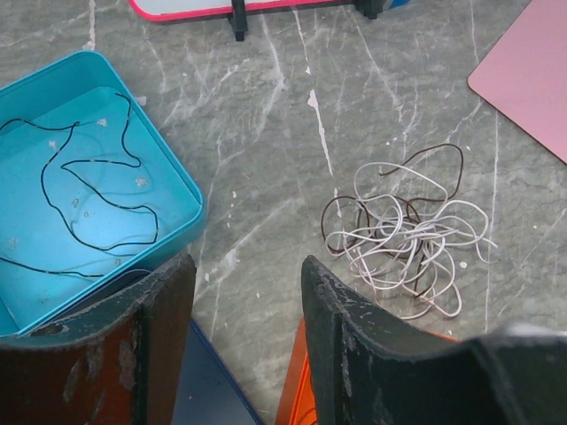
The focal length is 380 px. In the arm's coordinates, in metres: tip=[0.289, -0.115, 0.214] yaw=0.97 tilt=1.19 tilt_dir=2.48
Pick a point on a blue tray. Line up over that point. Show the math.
Blue tray: pixel (4, 217)
Going straight down, the gripper lands at: (222, 301)
Error right in the picture ≈ -0.196 m
Error up in the picture ≈ 0.067 m
Picture right, in the arm's axes = (cos(yaw), sin(yaw)) = (cos(0.97), sin(0.97)) = (0.565, 0.825)
Picture up, in the arm's axes = (-sin(yaw), cos(yaw)) = (-0.825, 0.565)
Move = error right * picture right + error up * picture up = -0.196 * (0.565, 0.825) + 0.067 * (-0.825, 0.565) = (-0.166, -0.124) m
New position = tip + move = (0.289, -0.115) + (-0.166, -0.124) = (0.123, -0.239) m
Length of the move = sqrt((-0.166)^2 + (-0.124)^2) = 0.207 m
Already lined up (within 0.02 m)? 0.207 >= 0.02, so no
